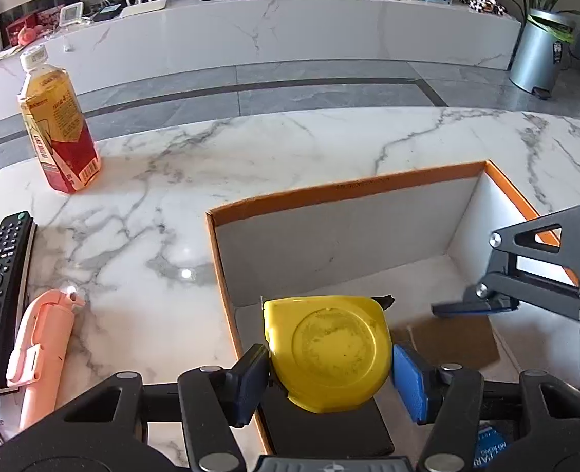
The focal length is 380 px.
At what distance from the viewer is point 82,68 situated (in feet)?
4.591

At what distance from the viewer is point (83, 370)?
0.906 ft

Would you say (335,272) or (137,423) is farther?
(335,272)

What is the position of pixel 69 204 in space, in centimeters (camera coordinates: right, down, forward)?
(-26.8, -4.1, 40.9)

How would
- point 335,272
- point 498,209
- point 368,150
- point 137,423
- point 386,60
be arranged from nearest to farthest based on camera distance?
point 137,423 → point 498,209 → point 335,272 → point 368,150 → point 386,60

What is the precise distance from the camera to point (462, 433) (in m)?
0.063

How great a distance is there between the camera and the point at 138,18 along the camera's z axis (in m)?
1.306

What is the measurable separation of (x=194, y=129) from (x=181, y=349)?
0.315 m

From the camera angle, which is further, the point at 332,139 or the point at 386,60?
the point at 386,60

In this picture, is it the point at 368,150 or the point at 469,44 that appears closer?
the point at 368,150

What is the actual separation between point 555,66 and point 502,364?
184.0 cm

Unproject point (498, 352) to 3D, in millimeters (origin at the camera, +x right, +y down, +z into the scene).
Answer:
(174, 98, 278)

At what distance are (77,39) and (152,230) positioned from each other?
146.2 cm

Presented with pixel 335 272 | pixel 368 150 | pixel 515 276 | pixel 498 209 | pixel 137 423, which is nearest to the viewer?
pixel 137 423

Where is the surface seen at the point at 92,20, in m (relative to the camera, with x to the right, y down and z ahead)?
(-0.890, -0.946, 1.327)

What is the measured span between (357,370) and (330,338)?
0.015m

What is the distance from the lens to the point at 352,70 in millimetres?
1542

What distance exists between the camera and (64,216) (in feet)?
1.297

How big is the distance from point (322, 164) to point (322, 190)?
21.2 cm

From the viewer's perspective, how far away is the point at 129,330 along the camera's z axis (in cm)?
30.2

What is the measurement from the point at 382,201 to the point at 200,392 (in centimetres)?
20.9

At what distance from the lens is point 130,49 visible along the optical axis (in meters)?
1.398

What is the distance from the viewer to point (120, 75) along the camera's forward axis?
1.473m
